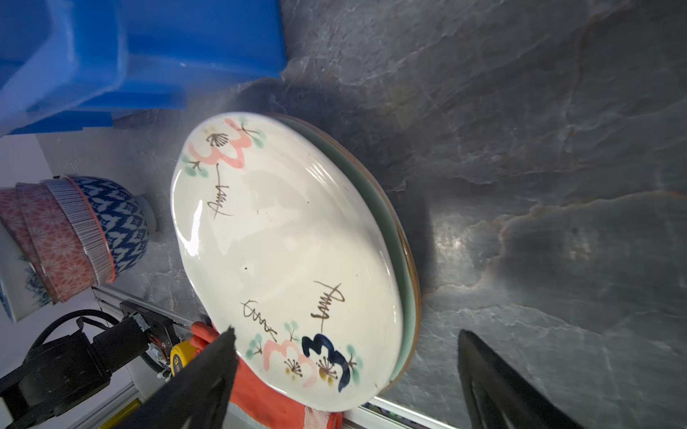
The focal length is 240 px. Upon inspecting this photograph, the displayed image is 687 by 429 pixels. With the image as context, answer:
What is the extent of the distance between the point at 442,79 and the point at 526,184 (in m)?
0.056

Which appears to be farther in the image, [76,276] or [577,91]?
[76,276]

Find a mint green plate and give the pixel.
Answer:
(402, 238)

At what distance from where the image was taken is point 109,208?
24.9 centimetres

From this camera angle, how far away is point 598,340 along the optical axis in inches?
4.18

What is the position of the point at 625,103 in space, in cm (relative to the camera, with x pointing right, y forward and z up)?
(9.8, 8.1, 3.6)

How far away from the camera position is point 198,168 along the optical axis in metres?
0.180

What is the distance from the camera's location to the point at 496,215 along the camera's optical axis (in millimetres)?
112

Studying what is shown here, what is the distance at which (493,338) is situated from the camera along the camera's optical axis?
5.13 inches

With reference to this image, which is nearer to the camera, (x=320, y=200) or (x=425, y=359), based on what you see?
(x=320, y=200)

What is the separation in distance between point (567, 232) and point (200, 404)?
15.1 cm

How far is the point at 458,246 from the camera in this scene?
12.5 centimetres

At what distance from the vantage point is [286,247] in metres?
0.171

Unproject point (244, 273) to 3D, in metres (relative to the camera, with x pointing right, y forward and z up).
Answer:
(-0.083, 0.207, -0.046)

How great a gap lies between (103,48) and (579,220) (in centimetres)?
17.4

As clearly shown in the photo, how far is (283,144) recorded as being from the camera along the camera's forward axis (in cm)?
12.8

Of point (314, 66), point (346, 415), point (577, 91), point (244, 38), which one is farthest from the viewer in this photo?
point (346, 415)

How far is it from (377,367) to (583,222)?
0.389 ft
